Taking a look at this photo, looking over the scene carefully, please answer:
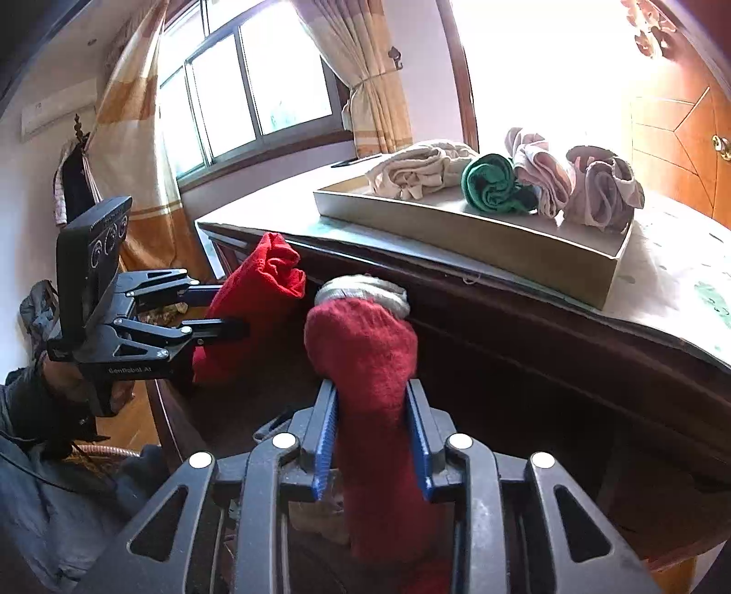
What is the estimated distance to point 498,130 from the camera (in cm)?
94.1

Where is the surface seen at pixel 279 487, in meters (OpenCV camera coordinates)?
(-0.024, 0.046, 0.062)

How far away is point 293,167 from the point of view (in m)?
1.263

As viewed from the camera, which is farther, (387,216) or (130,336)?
(387,216)

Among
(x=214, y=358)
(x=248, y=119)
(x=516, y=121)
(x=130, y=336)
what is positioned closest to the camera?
(x=130, y=336)

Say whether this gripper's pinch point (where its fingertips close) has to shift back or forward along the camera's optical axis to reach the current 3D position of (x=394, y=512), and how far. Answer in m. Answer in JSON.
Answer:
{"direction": "back", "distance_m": 0.034}

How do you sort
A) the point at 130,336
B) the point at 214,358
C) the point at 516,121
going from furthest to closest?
the point at 516,121 > the point at 214,358 > the point at 130,336

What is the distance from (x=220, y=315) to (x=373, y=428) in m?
0.144

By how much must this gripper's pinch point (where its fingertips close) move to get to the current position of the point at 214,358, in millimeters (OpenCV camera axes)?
(-125, -1, 68)

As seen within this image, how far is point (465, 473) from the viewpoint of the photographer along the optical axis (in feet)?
0.220

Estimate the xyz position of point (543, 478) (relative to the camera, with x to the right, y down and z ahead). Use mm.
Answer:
(48, 46, 57)

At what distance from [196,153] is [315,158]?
1.099 meters

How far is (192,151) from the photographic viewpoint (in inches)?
58.23

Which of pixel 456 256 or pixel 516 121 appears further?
pixel 516 121

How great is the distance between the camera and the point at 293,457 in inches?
2.96

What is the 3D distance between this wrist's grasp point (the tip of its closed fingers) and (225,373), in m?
0.147

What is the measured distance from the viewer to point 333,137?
3.593 ft

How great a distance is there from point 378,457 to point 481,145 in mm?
1324

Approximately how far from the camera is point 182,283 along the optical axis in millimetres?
195

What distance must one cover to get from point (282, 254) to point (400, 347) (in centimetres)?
12.0

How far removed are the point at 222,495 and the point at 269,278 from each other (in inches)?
5.58

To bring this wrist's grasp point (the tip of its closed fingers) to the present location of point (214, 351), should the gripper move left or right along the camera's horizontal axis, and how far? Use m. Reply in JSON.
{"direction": "left", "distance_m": 0.122}

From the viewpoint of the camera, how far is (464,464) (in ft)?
0.231

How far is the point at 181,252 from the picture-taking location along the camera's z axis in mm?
1672

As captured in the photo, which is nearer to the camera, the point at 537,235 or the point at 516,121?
the point at 537,235

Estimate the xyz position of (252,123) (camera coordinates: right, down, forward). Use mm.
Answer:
(-678, -1096, 1236)

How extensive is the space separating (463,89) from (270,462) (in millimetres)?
1286
